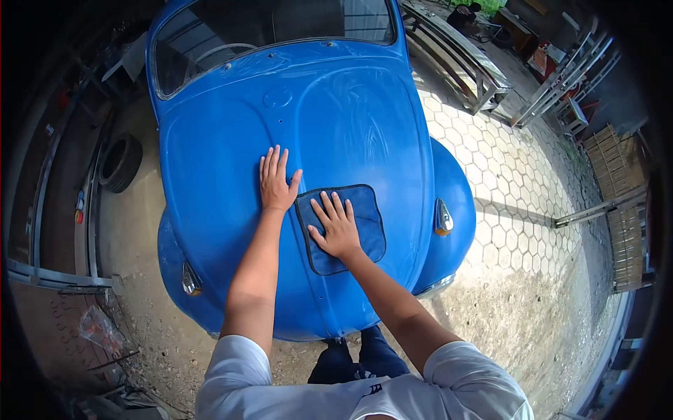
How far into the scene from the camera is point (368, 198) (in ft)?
1.969

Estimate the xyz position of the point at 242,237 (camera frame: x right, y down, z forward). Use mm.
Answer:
(-258, 53, 569)

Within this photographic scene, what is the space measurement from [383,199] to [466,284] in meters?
1.328

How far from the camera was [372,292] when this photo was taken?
0.454 m

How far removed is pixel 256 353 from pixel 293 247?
371 mm

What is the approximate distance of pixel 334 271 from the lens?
0.612 metres

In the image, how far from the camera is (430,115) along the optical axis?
1.699 m

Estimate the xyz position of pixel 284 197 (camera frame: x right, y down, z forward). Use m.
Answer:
(-0.126, -0.052, 0.530)

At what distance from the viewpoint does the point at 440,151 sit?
2.915 feet

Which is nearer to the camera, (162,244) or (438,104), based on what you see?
(162,244)

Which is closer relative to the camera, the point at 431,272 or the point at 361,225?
the point at 361,225

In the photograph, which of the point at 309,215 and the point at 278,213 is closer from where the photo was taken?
the point at 278,213

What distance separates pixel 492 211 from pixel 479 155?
55.0cm

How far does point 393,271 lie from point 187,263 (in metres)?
0.746

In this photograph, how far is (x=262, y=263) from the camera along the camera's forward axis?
394 millimetres

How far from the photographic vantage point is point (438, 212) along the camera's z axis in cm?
74.8

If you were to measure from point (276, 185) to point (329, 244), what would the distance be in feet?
0.671

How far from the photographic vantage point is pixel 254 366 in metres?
0.226

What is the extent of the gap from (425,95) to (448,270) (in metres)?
1.745

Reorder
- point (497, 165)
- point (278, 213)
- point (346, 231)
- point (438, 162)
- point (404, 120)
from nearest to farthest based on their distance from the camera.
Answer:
point (278, 213)
point (346, 231)
point (404, 120)
point (438, 162)
point (497, 165)

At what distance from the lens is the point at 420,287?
866 millimetres

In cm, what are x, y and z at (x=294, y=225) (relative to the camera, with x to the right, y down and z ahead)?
(-10.8, 1.9, 58.3)

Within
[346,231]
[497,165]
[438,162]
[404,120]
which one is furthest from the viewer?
[497,165]
